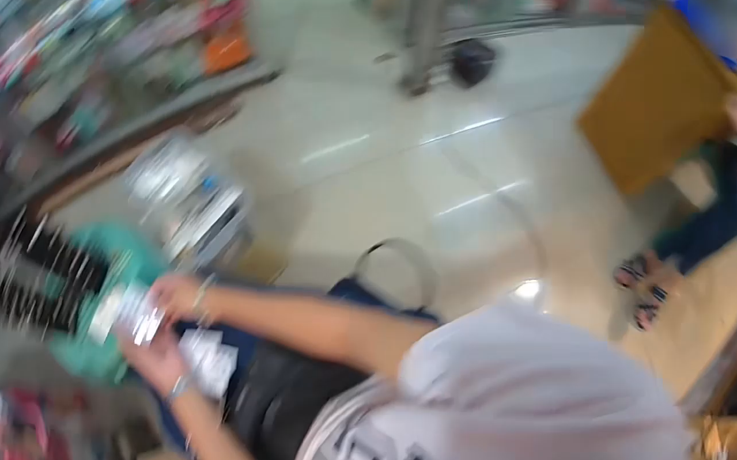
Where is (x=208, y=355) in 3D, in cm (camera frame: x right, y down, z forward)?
(-22.7, 17.9, 44.6)

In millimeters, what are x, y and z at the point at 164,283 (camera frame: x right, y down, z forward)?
(-315, 83, 479)

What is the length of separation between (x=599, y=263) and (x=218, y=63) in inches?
61.78

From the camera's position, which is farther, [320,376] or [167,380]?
[167,380]

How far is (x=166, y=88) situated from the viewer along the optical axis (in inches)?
43.94

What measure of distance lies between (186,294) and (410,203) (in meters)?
0.87

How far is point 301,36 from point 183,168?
1.07 metres

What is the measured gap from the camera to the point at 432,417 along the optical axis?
0.19 m

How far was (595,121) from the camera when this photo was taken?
37.17 inches

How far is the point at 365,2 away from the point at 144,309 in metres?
1.66

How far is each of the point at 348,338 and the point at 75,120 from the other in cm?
144.1

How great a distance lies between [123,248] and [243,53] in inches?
40.14

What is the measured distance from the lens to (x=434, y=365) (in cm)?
21.5

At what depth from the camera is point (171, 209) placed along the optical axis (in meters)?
0.70

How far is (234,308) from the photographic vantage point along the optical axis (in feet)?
1.36

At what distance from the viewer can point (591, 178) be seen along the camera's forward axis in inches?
41.39

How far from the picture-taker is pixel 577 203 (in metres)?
1.08

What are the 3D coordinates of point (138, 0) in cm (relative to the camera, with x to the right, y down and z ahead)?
(-76.9, -77.1, 80.8)

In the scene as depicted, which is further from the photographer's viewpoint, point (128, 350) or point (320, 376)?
point (128, 350)

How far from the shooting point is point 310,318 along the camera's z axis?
1.239 feet
